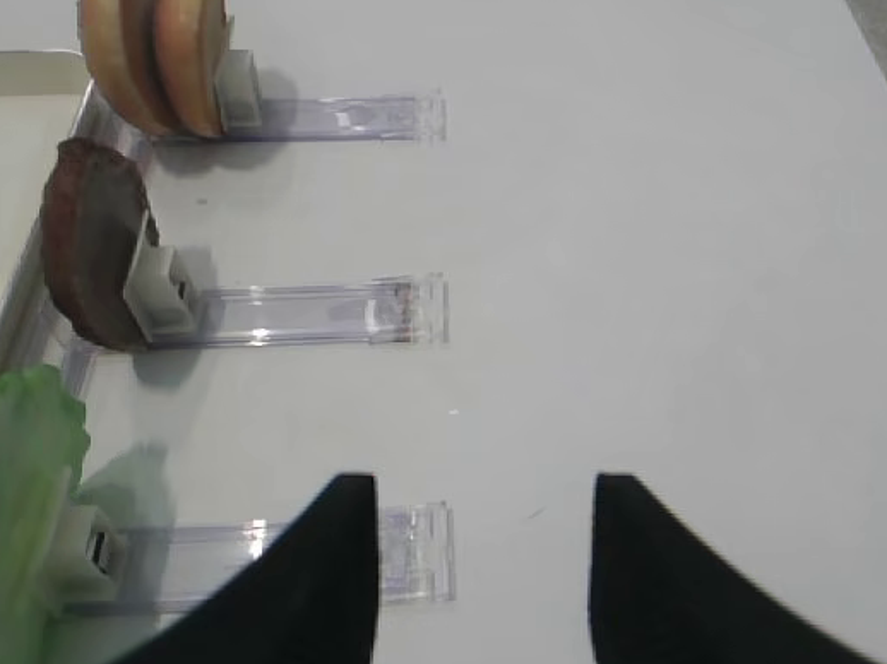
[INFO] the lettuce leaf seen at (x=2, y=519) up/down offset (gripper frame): down: 78mm
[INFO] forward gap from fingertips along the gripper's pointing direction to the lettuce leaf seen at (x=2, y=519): 125mm
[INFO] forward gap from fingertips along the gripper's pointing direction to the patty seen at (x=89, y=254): 221mm
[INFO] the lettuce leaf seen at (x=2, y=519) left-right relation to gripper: left
